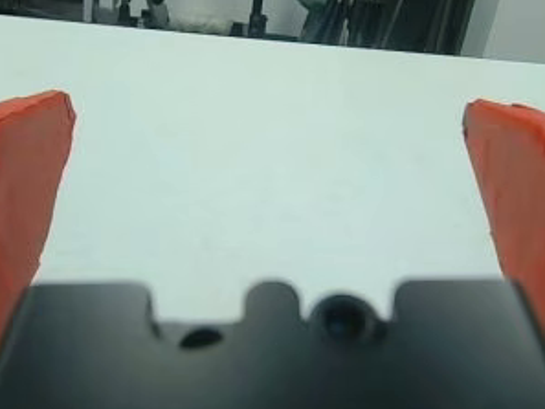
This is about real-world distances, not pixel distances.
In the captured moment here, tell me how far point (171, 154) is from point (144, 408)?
291mm

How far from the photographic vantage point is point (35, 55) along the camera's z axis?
18.71 inches

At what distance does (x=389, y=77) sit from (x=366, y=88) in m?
0.06

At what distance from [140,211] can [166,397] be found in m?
0.23

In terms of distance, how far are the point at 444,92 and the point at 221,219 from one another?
35.7 centimetres

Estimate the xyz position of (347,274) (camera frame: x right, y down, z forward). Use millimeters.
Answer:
(34, 31, 249)

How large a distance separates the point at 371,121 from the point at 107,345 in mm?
403

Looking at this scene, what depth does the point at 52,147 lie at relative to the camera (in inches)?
4.65

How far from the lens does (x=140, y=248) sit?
244 millimetres

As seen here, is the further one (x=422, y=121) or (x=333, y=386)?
(x=422, y=121)

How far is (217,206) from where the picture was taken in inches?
11.29

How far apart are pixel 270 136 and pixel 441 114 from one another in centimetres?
18.0

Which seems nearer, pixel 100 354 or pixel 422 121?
pixel 100 354

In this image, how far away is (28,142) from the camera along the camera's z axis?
0.11m

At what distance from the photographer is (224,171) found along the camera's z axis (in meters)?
0.32

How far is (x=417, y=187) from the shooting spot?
0.34 m

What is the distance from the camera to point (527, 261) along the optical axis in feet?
0.34

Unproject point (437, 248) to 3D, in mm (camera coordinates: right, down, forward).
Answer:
(83, 22, 279)

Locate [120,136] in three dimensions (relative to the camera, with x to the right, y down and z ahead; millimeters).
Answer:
(-97, -43, 348)

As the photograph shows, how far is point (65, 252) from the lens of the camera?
0.23m
